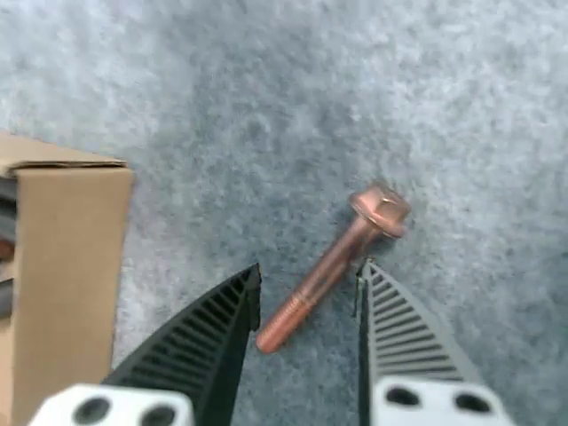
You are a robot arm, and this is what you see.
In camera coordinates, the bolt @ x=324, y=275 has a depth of 13.7 centimeters.
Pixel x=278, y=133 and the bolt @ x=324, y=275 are 5.2 centimeters apart.
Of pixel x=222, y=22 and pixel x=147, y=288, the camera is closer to pixel x=222, y=22.
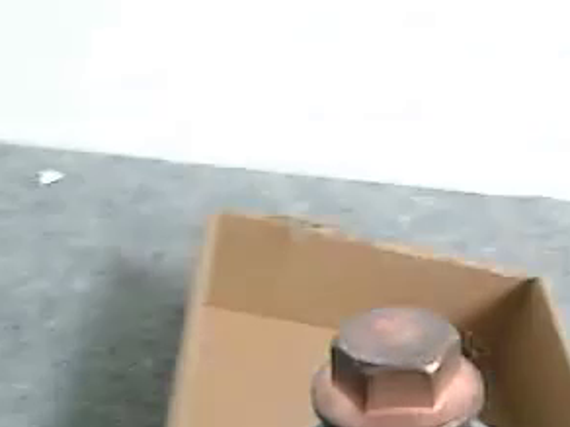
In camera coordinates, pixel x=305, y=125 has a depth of 52.6 centimeters.
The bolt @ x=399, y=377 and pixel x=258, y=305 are 28.0 centimeters apart.
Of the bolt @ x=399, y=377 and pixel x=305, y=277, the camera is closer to the bolt @ x=399, y=377.
